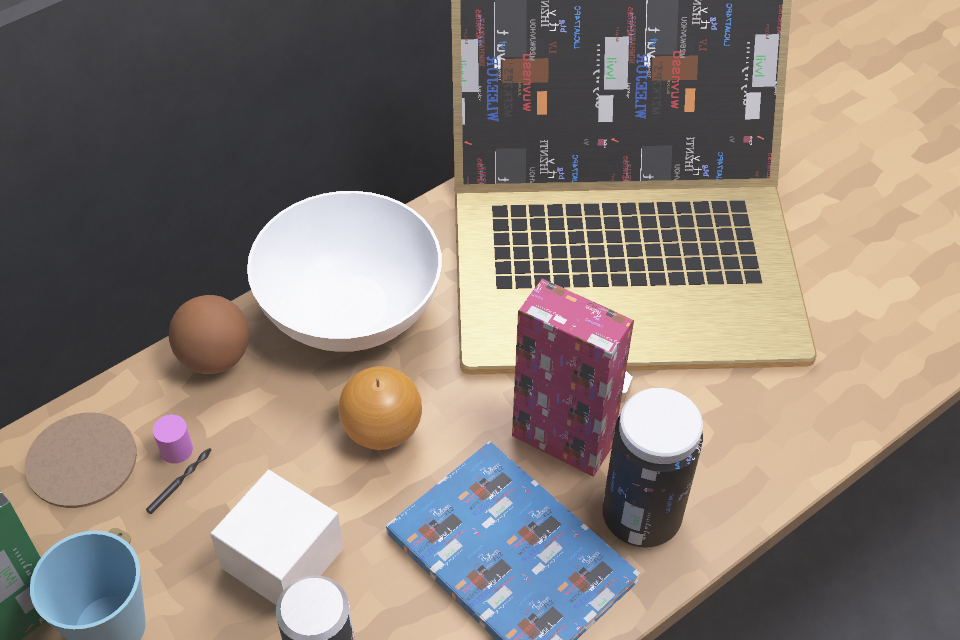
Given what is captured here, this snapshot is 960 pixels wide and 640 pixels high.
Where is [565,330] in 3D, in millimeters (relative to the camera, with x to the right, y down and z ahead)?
(68, 8, 1032)

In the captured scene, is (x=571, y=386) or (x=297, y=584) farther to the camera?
(x=571, y=386)

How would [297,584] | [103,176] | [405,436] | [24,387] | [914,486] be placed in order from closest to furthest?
[297,584] → [405,436] → [103,176] → [24,387] → [914,486]

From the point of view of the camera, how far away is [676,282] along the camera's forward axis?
1.288 metres

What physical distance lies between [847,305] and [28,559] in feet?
2.593

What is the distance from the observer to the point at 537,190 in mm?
1363

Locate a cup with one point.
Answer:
[90,588]

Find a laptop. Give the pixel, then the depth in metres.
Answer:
(626, 176), 1.360 metres

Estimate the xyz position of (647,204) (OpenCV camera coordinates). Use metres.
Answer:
(0.174, -0.120, 1.352)

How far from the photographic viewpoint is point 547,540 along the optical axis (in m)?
1.110

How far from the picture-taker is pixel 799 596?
175.8 cm

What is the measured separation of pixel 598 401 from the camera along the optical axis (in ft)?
3.527

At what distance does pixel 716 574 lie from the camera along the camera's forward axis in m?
1.107

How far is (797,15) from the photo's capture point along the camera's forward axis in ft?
5.118

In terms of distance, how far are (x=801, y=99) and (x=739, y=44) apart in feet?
0.621

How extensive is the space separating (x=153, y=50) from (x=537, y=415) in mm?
541

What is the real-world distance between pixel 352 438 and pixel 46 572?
280 millimetres

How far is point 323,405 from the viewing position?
121.1 cm

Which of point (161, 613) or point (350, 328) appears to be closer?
point (161, 613)
